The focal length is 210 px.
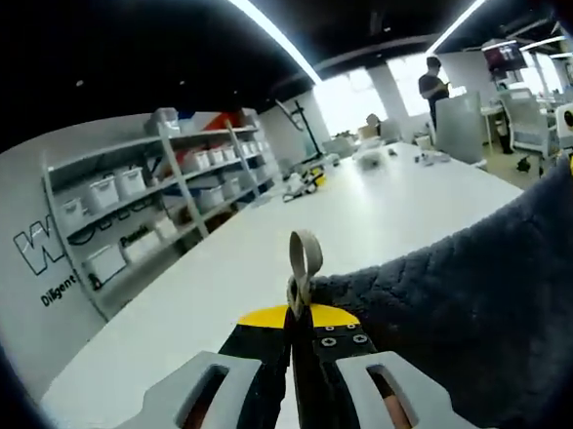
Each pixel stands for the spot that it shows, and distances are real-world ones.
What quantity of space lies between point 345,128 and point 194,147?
3.884 m

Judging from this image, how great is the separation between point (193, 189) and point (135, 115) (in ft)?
5.330

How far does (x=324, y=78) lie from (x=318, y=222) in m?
5.731

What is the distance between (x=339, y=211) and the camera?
61.9cm

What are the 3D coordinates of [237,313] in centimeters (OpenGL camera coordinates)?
(-8.9, -17.7, -33.3)

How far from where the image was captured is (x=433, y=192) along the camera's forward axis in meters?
0.441

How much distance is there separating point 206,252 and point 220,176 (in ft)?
10.823

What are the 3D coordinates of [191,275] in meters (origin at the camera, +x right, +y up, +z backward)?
(-0.304, -0.195, -0.591)

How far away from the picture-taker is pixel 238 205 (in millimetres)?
3796

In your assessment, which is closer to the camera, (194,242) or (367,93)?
(194,242)

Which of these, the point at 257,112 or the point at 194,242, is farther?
the point at 257,112

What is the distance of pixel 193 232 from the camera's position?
2.837 metres

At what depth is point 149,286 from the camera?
641 millimetres

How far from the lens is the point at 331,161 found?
147.4cm

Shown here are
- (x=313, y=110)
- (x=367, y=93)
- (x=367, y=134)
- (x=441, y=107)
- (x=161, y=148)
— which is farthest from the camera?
(x=313, y=110)

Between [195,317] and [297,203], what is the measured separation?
0.654m

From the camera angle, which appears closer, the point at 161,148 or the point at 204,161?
the point at 161,148

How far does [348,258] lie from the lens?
14.33 inches

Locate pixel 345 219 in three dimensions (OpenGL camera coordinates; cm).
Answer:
(15.6, -1.4, -53.5)

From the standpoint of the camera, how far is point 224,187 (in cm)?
318.4

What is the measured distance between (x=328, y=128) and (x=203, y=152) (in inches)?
148.78

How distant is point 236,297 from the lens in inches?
15.15

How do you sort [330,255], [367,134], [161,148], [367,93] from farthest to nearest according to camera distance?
1. [367,93]
2. [367,134]
3. [161,148]
4. [330,255]
